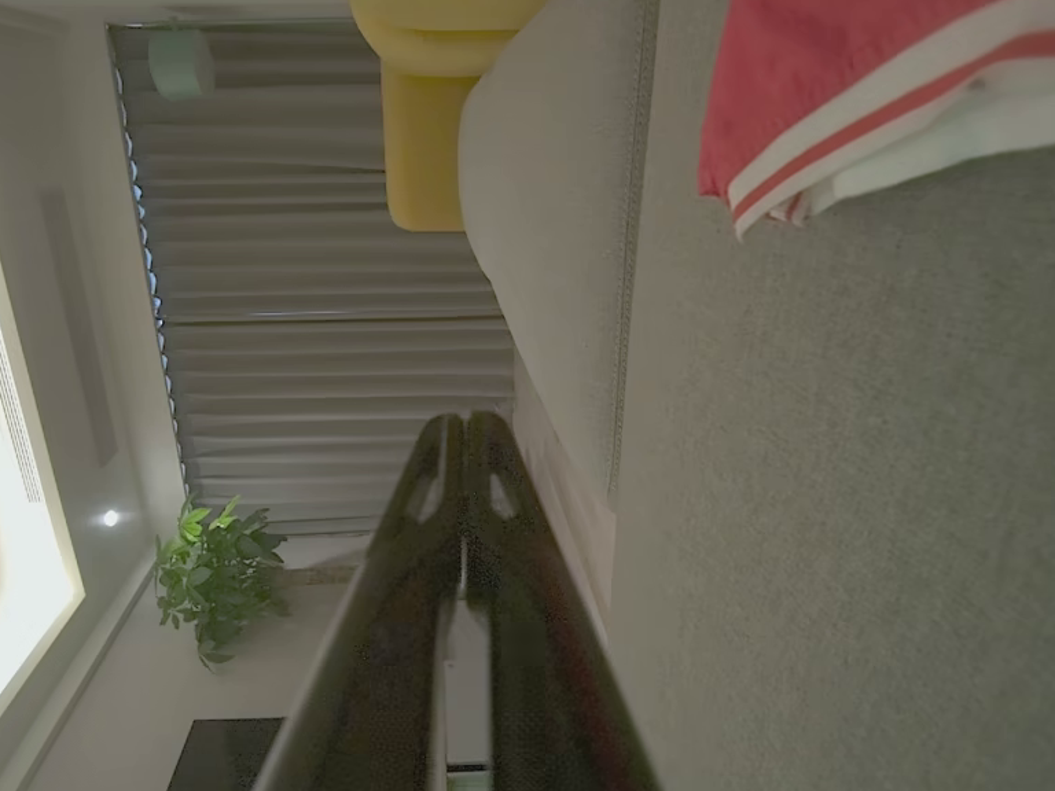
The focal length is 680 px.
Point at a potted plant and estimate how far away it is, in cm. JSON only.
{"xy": [216, 570], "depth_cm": 347.8}
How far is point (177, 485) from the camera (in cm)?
404.8
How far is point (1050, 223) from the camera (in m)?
0.130
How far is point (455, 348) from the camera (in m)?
3.935
